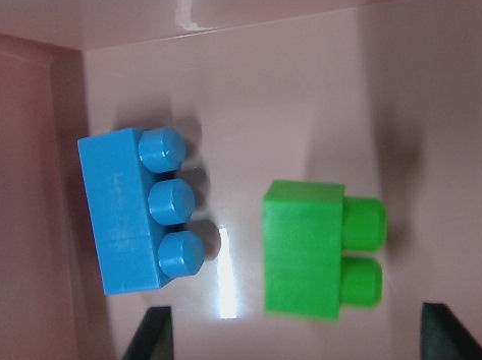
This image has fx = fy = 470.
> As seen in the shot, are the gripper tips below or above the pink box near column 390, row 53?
Below.
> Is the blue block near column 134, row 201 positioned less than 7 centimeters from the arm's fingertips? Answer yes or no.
No.
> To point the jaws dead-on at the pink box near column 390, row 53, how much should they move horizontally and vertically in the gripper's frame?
Right by 6.3 centimeters and up by 10.1 centimeters.
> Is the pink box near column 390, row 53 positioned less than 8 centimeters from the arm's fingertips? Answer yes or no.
No.
